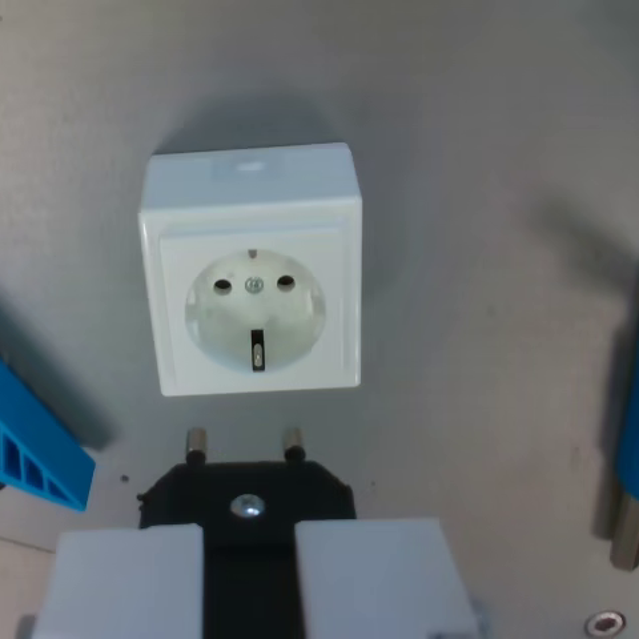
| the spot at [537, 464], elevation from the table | 0 in |
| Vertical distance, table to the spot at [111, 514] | 0 in |
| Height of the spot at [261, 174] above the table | 1 in |
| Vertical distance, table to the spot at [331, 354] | 2 in |
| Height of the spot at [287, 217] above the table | 2 in |
